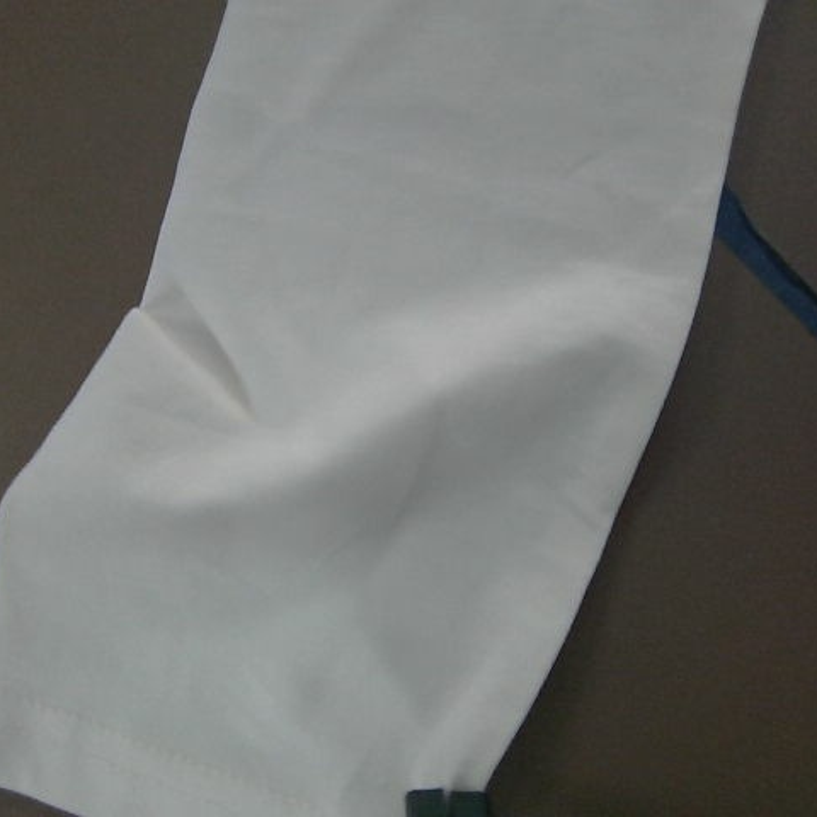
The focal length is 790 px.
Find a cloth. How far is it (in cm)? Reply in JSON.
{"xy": [298, 543], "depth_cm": 17.0}
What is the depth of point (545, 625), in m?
0.16
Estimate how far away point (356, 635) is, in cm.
16.4
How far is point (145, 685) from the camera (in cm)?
17.1
